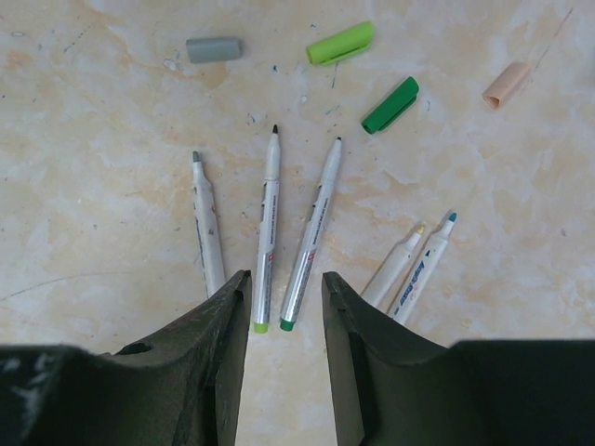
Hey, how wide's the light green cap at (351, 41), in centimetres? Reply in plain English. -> To fit around the light green cap at (351, 41), the fingers should spread 1.5 centimetres.
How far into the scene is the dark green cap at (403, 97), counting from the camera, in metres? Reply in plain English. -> Relative to the camera, the dark green cap at (403, 97) sits at a depth of 0.229 metres.
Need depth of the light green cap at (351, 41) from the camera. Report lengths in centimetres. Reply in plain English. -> The range from the camera to the light green cap at (351, 41) is 22.0 centimetres.
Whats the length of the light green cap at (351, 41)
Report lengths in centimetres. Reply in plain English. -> At its longest, the light green cap at (351, 41) measures roughly 4.3 centimetres.
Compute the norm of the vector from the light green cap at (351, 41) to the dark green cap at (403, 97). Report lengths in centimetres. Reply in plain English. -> The light green cap at (351, 41) and the dark green cap at (403, 97) are 4.7 centimetres apart.
